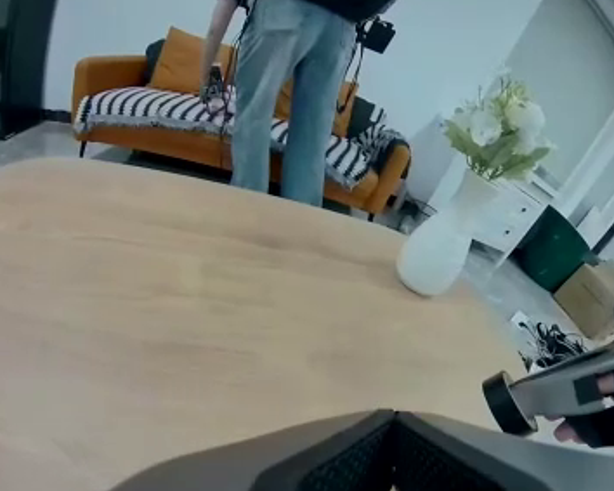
What's the z-distance of the surface at (x=285, y=150) from the camera?

1.07 m

Which is closer to where the photo was taken from, the surface at (x=496, y=399) or the surface at (x=316, y=280)?

the surface at (x=496, y=399)

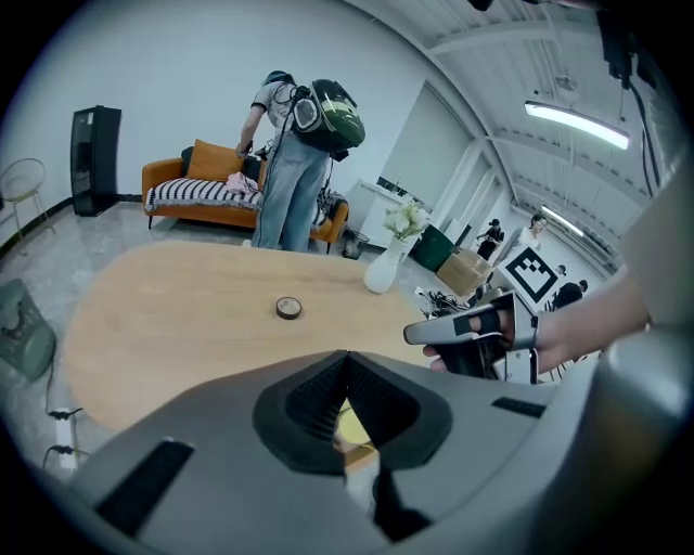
What's the z-distance of the surface at (x=352, y=385) from the camera?

0.09 m

Which is closer to where the photo was taken from, the surface at (x=271, y=163) or the surface at (x=277, y=334)?

the surface at (x=277, y=334)

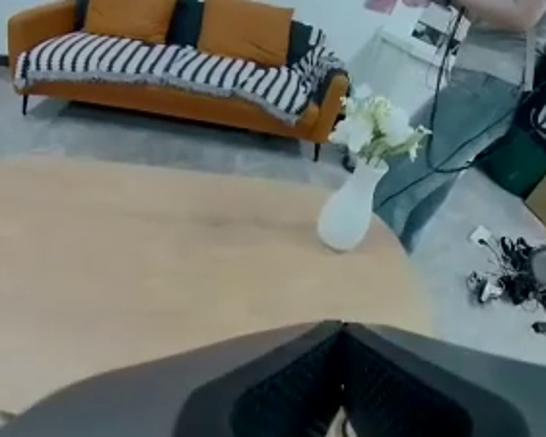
What's the z-distance of the surface at (x=461, y=303) from the camera?

1.13 m

Which is closer to where the photo was taken from, the surface at (x=317, y=144) or the surface at (x=226, y=261)?

the surface at (x=226, y=261)

